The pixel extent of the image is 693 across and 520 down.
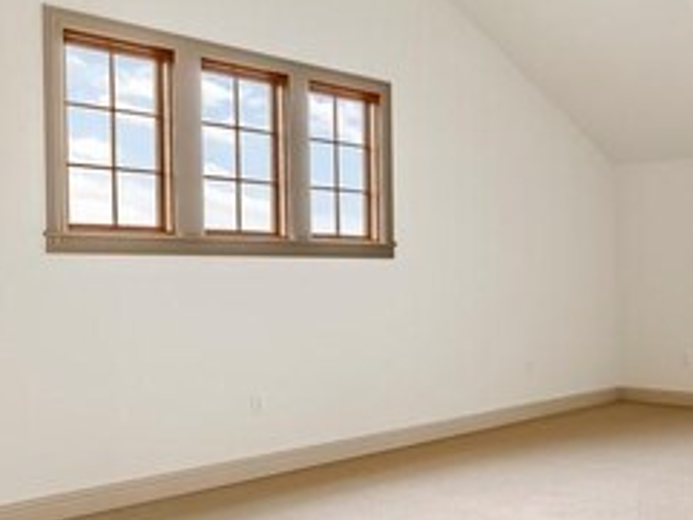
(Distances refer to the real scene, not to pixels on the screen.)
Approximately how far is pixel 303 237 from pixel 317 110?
906 mm

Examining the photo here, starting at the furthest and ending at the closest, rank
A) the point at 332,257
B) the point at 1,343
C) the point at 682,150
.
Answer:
1. the point at 682,150
2. the point at 332,257
3. the point at 1,343

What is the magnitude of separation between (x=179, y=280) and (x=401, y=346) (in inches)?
67.7

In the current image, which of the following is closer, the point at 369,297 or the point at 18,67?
the point at 18,67

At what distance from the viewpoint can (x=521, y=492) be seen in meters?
4.79

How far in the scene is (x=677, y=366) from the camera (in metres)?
7.62

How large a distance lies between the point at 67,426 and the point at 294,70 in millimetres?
2562

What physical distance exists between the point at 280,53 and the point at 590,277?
11.8 ft

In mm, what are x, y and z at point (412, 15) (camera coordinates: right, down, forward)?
(529, -1812, 6627)

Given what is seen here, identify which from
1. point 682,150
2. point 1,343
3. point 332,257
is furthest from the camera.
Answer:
point 682,150

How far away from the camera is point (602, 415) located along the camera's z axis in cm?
734

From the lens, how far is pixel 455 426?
6.76 meters

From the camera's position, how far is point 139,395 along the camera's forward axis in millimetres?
5292

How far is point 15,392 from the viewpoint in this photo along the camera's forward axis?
4.89 m

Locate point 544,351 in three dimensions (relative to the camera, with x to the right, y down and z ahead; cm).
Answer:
(174, 81, 745)

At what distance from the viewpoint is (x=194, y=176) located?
18.4ft

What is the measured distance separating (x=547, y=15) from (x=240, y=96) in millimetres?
2360

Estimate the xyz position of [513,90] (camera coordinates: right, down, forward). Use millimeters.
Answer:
(1417, -1427, 7275)

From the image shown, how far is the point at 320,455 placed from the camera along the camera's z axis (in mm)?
5978

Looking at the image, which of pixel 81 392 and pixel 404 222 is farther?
pixel 404 222

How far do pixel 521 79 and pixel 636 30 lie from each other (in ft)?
4.47

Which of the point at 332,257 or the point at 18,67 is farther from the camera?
the point at 332,257

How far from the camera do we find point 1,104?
4.93m
